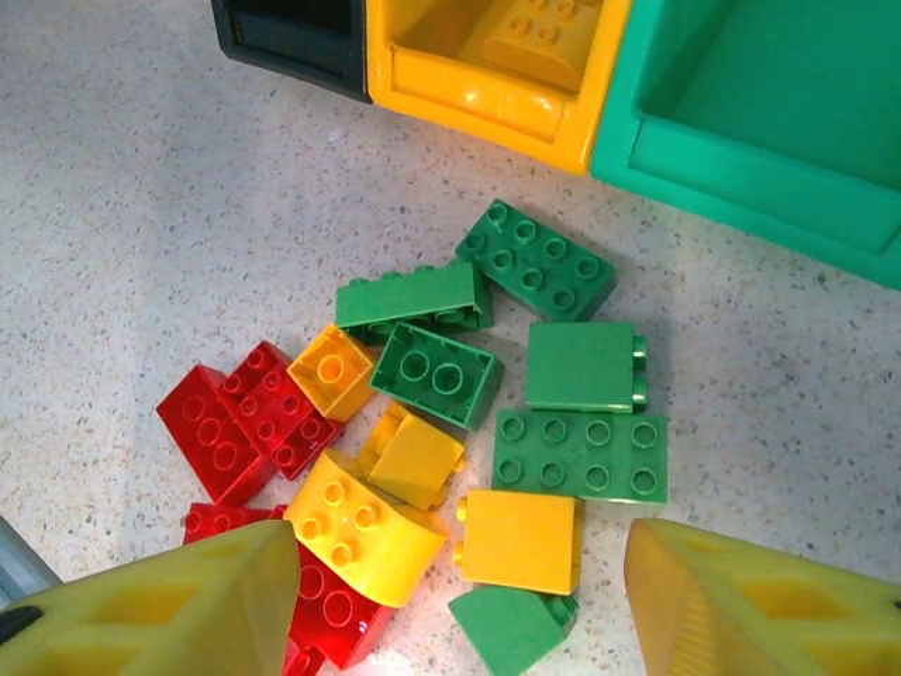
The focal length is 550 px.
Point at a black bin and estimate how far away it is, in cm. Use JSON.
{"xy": [289, 35], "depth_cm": 29.2}
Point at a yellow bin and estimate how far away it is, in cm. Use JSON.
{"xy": [479, 110], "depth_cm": 24.3}
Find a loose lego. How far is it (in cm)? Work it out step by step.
Position in the image: (577, 458)
Opposite edges: (495, 449), (668, 460)
Size in the image = √((668 - 495)² + (460 - 449)²) = 173 px
True size ≈ 6.3 cm
Depth = focal length × true size / size in the image = 550 × 6.3 / 173 = 20.0 cm
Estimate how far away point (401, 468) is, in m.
0.218
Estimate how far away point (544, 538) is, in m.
0.188
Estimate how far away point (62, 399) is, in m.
0.325
